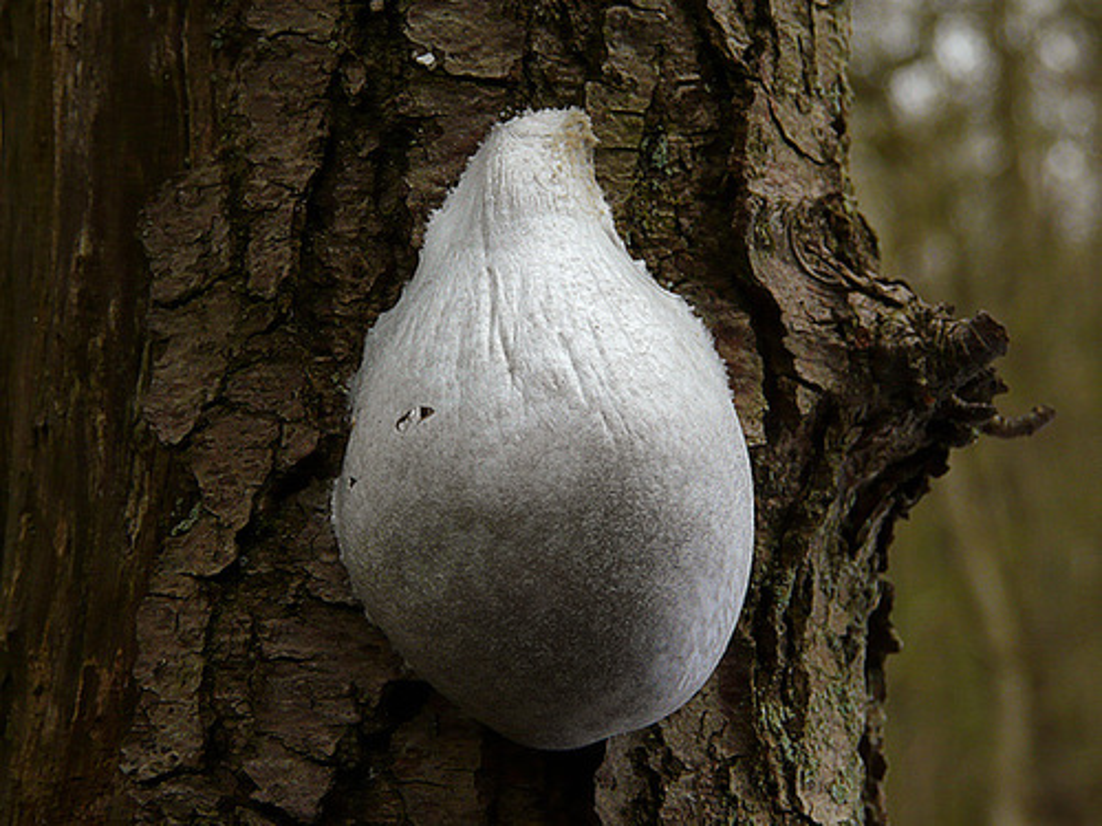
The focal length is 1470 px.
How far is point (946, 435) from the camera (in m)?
0.213
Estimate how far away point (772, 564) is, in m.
0.202
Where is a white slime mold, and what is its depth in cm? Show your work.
Position in the image: (545, 459)
Endpoints: (510, 124), (576, 745)
Span in pixels = sqrt((576 - 510)^2 + (745 - 124)^2) = 624 px
True span ≈ 7.4 cm
Depth = focal length * true span / span in pixels = 1470 * 7.4 / 624 = 17.4 cm
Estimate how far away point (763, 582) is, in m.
0.201
